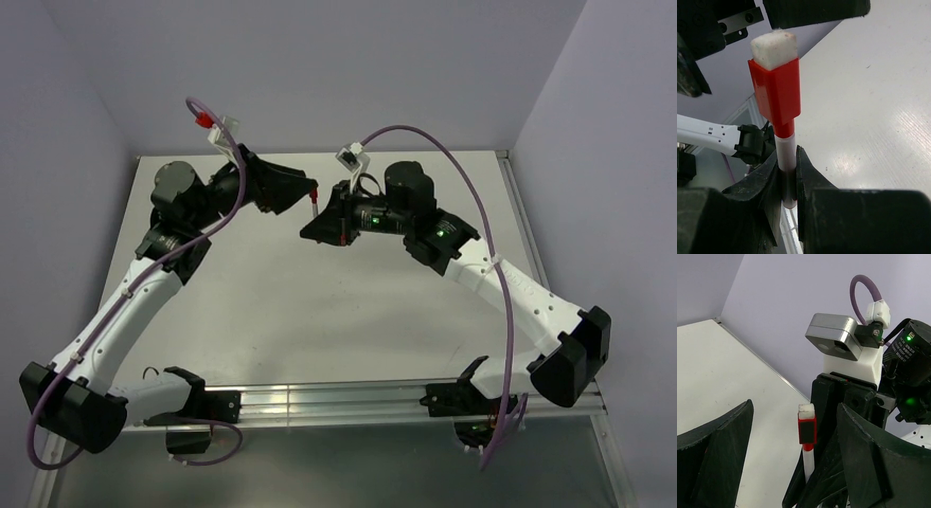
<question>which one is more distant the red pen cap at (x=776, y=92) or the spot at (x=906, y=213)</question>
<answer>The red pen cap at (x=776, y=92)</answer>
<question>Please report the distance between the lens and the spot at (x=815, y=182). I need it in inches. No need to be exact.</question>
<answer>About 3 inches</answer>
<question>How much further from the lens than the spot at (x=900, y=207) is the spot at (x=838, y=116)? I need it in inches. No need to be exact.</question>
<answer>About 20 inches</answer>
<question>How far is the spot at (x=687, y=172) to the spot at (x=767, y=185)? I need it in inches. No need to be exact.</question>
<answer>About 33 inches</answer>
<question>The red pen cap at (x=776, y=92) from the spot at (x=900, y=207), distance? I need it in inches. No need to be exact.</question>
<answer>About 2 inches</answer>
